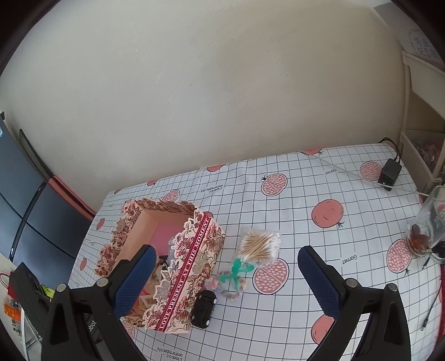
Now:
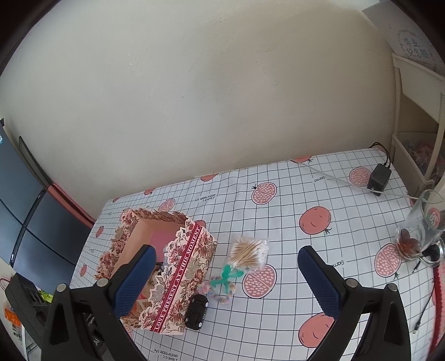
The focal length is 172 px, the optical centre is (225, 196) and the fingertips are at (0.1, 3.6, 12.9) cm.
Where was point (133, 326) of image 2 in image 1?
[136, 325]
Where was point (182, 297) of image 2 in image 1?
[189, 294]
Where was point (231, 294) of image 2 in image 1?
[241, 290]
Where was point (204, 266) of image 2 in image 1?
[212, 260]
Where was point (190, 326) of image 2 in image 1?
[196, 324]
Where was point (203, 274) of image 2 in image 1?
[210, 268]
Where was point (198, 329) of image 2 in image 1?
[205, 327]
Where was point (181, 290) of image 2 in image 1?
[188, 286]
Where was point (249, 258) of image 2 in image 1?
[261, 252]
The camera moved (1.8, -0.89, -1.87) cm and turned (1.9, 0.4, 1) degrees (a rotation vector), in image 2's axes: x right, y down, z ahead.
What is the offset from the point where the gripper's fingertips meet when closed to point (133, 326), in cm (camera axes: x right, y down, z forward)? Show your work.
In image 1: (136, 325)
Lens distortion: too large to triangulate
Depth ≈ 19.3 cm
Right of the camera ≈ -15.5 cm
Down from the camera ≈ 22.0 cm
From the fingertips = (right, down, depth) - fingertips = (-15.5, 22.0, 19.3) - (0.1, 3.6, 12.9) = (-15.6, 18.4, 6.4) cm
Between the fingers? no
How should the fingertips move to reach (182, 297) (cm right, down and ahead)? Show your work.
In image 1: (189, 294)
Lens distortion: too large to triangulate
Depth ≈ 26.9 cm
Right of the camera ≈ -8.0 cm
Down from the camera ≈ 18.8 cm
From the fingertips = (right, down, depth) - fingertips = (-8.0, 18.8, 26.9) - (0.1, 3.6, 12.9) = (-8.1, 15.2, 14.0) cm
Between the fingers? no
